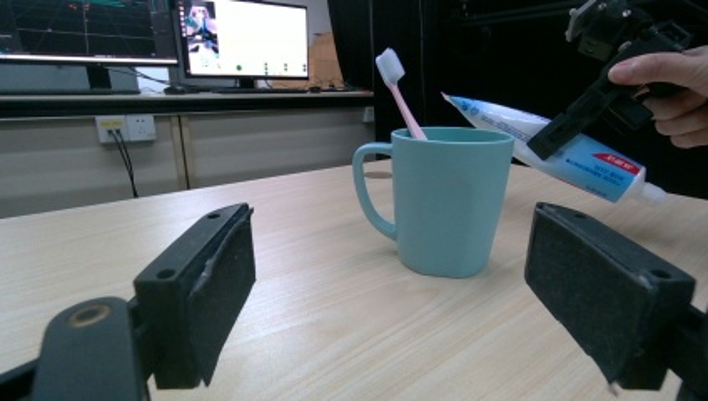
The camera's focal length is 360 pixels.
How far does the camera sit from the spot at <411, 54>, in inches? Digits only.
54.2

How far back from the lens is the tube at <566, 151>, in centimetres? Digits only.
32.1

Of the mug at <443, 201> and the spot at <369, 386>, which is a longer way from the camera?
mug at <443, 201>

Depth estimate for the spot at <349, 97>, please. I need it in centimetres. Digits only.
132.8

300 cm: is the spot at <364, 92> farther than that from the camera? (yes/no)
no

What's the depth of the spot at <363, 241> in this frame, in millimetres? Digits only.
329

